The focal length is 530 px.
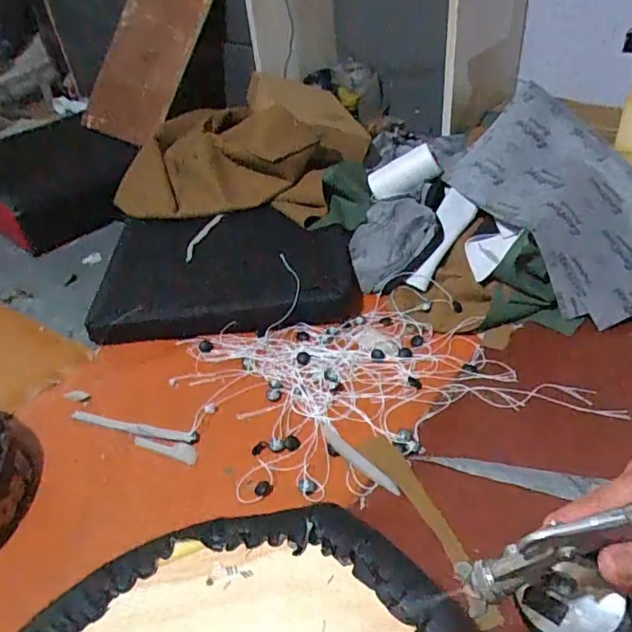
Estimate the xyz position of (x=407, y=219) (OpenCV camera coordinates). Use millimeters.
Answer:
(154, -162, 885)

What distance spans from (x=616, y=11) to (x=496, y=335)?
2.264ft

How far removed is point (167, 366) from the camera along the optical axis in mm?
794

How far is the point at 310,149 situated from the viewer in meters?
0.958

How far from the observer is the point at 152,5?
4.104ft

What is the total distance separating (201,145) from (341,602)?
3.055 ft

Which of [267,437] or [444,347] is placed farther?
[444,347]

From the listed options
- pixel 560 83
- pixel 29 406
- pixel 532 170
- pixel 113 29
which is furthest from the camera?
pixel 113 29

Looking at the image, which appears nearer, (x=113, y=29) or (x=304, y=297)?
(x=304, y=297)

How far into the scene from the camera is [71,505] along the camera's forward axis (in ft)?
2.042

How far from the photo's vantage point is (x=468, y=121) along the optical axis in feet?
3.702

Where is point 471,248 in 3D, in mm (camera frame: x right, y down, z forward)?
(252, -110, 857)

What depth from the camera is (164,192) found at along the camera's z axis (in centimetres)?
106.5

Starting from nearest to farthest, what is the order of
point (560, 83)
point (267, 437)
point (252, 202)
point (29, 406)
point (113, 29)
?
point (267, 437)
point (29, 406)
point (252, 202)
point (560, 83)
point (113, 29)

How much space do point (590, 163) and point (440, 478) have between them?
55.1cm

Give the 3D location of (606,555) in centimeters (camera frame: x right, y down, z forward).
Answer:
(15.9, 13.1, 28.8)

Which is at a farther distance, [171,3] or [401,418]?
[171,3]

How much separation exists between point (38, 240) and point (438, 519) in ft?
2.928

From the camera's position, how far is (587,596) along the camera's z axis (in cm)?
36.3

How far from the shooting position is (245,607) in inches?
16.78

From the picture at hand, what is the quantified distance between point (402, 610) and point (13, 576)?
41.8cm

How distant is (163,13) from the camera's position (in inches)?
49.08

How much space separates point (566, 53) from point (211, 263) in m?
0.828
